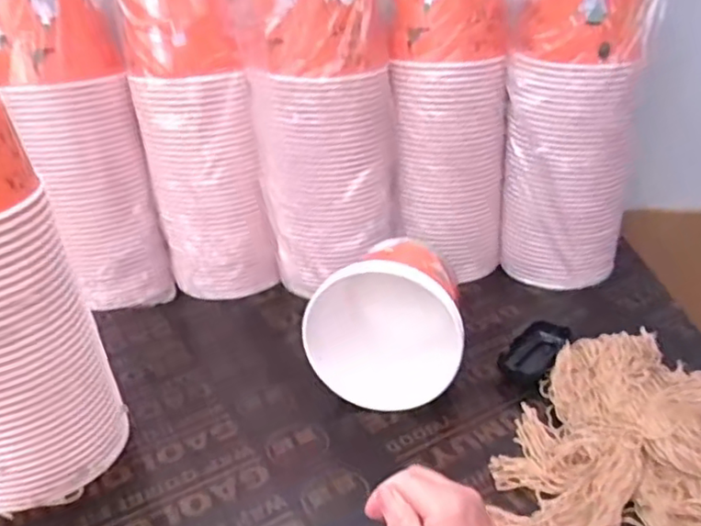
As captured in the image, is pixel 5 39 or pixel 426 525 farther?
pixel 5 39

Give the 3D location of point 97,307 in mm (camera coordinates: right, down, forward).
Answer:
(-358, 66, 915)

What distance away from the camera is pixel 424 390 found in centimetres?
64.1

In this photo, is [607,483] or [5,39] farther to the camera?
[5,39]

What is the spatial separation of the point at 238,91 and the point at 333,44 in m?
0.140

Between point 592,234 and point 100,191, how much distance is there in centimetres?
64.7

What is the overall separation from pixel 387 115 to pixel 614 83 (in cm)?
27.5

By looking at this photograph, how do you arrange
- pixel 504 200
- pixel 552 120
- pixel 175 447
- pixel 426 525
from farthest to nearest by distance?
pixel 504 200 > pixel 552 120 > pixel 175 447 > pixel 426 525

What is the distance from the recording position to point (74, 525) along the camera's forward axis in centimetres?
56.2

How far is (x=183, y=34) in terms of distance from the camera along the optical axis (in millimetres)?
784

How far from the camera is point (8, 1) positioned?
776 millimetres

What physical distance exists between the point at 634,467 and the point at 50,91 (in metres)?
0.768

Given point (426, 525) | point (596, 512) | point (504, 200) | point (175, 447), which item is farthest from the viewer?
point (504, 200)

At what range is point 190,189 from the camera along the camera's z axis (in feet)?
2.775

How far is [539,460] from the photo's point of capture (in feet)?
1.858

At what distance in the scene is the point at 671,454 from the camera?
19.92 inches

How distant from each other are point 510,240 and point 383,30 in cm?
32.7

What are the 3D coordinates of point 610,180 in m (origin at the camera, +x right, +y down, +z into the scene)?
(0.319, -0.099, 0.758)

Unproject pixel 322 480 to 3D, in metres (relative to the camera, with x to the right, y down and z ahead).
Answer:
(-0.027, 0.210, 0.585)

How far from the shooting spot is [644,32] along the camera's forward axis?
0.744 meters

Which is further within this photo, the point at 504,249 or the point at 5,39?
the point at 504,249

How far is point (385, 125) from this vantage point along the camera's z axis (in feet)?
2.710

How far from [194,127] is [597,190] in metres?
0.509
